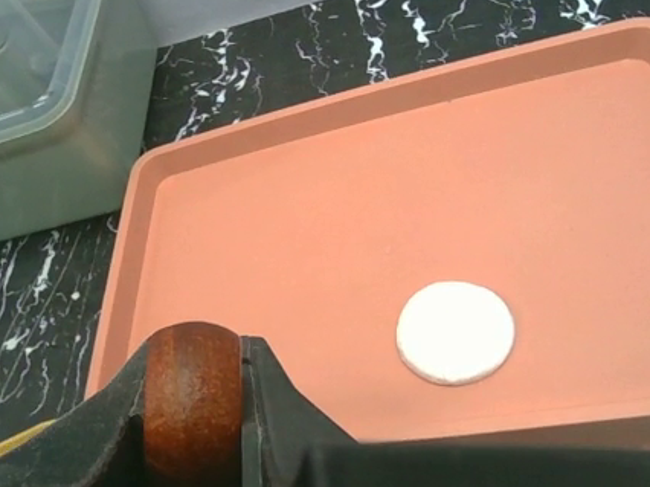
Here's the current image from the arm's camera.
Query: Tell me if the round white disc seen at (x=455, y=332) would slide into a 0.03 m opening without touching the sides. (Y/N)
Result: N
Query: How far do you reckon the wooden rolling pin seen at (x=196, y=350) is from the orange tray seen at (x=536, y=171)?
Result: Roughly 0.32 m.
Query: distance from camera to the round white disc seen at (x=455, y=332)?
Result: It's roughly 0.32 m from the lens.
